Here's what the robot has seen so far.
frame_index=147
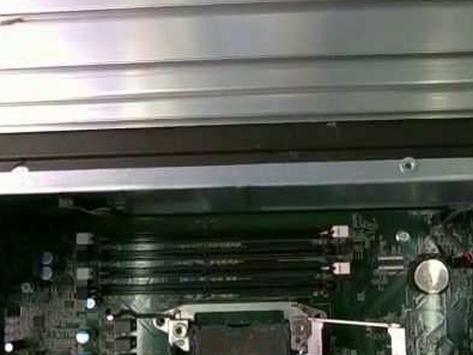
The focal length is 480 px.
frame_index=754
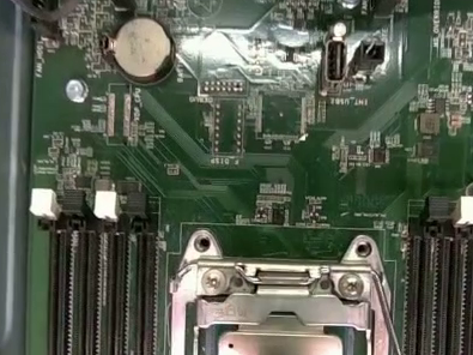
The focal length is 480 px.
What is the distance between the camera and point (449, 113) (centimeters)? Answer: About 17 cm.
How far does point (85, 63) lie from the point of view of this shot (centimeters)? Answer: 17 cm or so.
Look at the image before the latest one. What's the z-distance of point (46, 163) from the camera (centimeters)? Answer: Close to 14 cm.
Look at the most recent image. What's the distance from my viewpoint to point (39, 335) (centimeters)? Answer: 16 cm from the camera.
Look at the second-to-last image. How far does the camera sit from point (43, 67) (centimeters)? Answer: The camera is 34 cm from point (43, 67).
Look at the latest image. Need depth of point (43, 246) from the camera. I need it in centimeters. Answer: It's about 17 cm away.
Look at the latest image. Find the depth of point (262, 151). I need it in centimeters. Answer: It's 17 cm away.
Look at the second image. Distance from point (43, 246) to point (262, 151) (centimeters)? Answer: It's about 8 cm.
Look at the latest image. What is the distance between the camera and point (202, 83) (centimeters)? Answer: About 17 cm.
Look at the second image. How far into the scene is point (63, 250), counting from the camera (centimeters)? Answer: Roughly 16 cm from the viewpoint.
